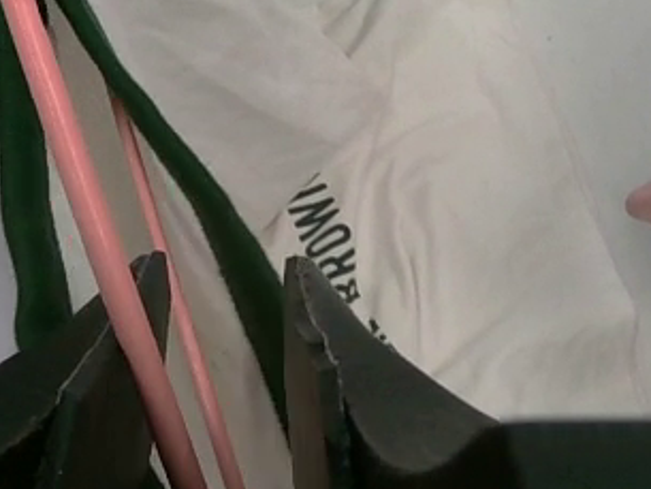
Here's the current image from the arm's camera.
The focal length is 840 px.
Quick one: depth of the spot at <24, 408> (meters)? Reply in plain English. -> Looks like 0.079 m.
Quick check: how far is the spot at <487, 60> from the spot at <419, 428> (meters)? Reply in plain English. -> I get 0.512 m.
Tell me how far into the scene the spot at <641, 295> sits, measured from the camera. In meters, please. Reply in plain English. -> Somewhere near 0.513 m.
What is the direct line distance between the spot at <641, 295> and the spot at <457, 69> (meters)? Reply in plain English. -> About 0.182 m, straight-line.
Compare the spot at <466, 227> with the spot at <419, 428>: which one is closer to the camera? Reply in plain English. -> The spot at <419, 428> sits closer.
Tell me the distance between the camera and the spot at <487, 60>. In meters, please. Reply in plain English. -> 0.560 m from the camera.
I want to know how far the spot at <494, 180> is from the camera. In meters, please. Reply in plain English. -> About 0.531 m.
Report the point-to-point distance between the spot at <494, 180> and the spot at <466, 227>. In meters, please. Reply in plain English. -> 0.037 m
